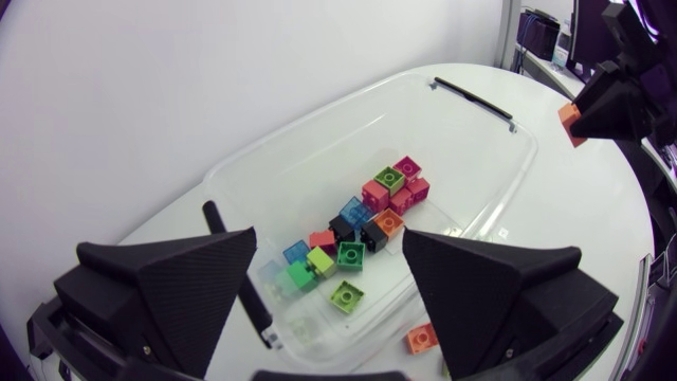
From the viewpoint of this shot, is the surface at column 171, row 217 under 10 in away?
No.
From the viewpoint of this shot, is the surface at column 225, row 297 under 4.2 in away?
Yes.
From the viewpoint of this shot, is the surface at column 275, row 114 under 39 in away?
Yes.
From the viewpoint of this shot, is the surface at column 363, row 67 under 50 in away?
Yes.
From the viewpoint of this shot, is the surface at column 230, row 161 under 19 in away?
Yes.
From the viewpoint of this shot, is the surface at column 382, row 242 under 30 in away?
Yes.
